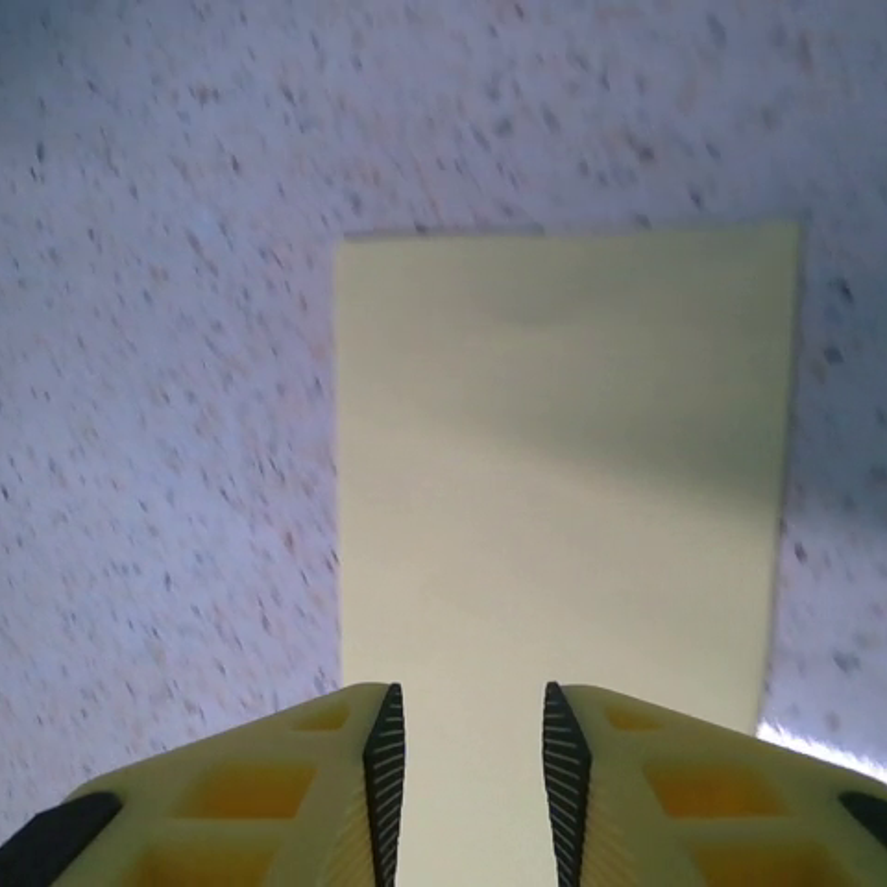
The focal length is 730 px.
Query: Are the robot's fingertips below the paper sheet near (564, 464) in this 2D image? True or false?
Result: true
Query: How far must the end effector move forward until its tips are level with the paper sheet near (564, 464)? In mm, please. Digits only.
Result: 62
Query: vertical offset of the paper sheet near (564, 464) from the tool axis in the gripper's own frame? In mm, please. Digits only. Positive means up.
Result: 5
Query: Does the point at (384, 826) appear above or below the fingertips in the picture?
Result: below
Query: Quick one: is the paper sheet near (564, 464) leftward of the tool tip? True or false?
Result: false
